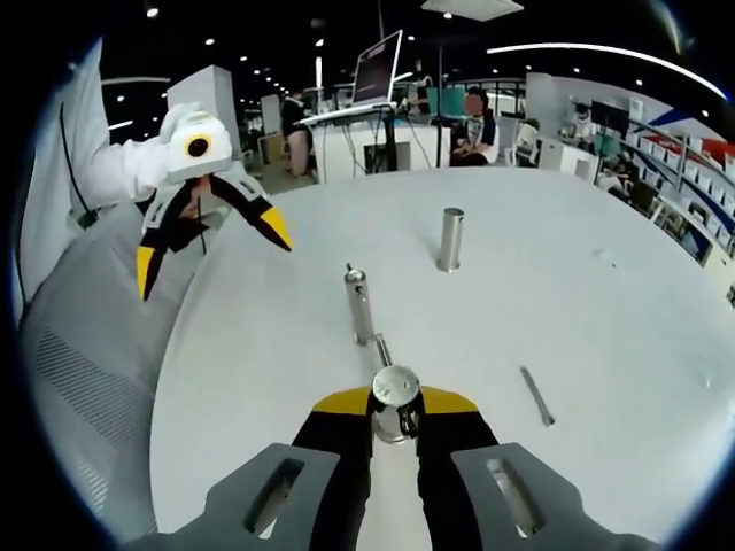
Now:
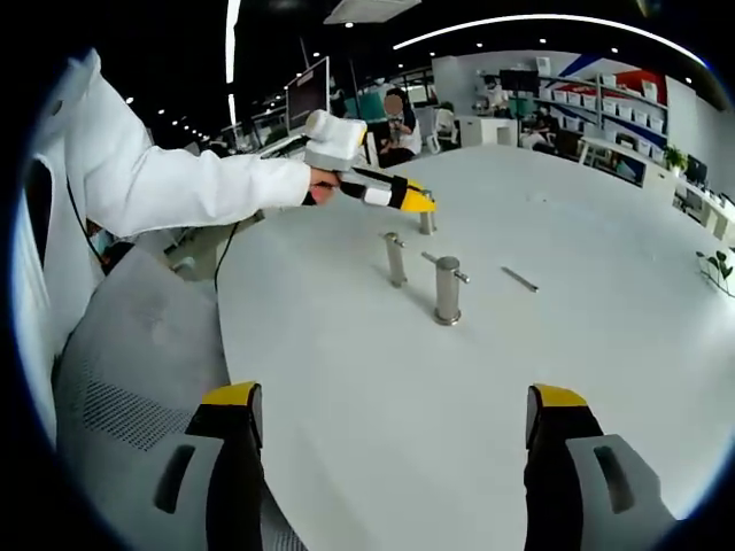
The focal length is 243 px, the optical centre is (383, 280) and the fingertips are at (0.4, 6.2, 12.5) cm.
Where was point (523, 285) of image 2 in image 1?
[538, 409]
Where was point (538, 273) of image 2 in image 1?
[561, 394]
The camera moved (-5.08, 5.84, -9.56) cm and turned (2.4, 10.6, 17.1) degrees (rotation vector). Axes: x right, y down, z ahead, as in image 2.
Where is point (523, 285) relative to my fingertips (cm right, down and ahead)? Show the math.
Match in image 1: (538, 409)
Lens distortion: too large to triangulate
Depth by eye ≈ 24.0 cm
Right of the camera ≈ 15.6 cm
Down from the camera ≈ 0.6 cm
From the fingertips = (right, down, depth) - fingertips = (15.6, 0.6, 24.0) - (0.4, 6.2, 12.5) = (15.2, -5.6, 11.5) cm
Between the fingers? no
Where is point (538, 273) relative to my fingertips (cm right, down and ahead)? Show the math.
Match in image 1: (561, 394)
Lens distortion: too large to triangulate
Depth by eye ≈ 24.9 cm
Right of the camera ≈ 18.5 cm
Down from the camera ≈ -0.8 cm
From the fingertips = (right, down, depth) - fingertips = (18.5, -0.8, 24.9) - (0.4, 6.2, 12.5) = (18.1, -7.0, 12.4) cm
Between the fingers? no
